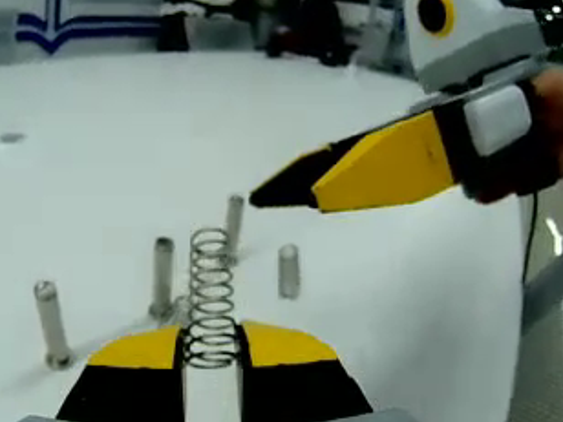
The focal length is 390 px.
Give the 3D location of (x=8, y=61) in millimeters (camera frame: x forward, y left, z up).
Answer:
(1244, 1142, 609)

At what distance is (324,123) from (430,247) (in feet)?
1.36

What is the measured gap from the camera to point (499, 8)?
157 mm

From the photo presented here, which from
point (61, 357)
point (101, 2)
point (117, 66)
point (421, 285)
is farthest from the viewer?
point (101, 2)

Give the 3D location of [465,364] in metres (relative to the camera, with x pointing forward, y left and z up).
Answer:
(0.245, -0.137, -0.114)

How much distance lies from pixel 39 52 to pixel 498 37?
2417mm

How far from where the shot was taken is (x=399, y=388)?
0.22 metres

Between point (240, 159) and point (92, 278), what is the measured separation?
11.24 inches

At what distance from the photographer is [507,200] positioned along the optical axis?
53.3 cm

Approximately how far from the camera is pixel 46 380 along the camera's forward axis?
0.17 m

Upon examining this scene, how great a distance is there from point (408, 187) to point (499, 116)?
50 millimetres

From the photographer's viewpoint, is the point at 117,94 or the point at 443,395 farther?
the point at 117,94

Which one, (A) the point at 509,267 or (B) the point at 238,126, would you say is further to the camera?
(B) the point at 238,126

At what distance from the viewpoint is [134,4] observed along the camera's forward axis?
2.24 metres

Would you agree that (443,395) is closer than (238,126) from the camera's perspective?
Yes

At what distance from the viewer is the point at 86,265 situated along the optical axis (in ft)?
0.87

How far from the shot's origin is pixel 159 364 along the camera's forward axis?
8.6 centimetres

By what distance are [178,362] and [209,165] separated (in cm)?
39.8

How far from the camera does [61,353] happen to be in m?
0.18

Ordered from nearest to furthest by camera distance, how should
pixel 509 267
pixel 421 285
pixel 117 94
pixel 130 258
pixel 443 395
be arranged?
pixel 443 395 → pixel 130 258 → pixel 421 285 → pixel 509 267 → pixel 117 94

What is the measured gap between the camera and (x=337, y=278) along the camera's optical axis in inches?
12.43

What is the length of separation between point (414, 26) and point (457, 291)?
0.756 feet

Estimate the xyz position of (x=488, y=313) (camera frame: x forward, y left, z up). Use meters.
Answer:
(0.298, -0.184, -0.095)
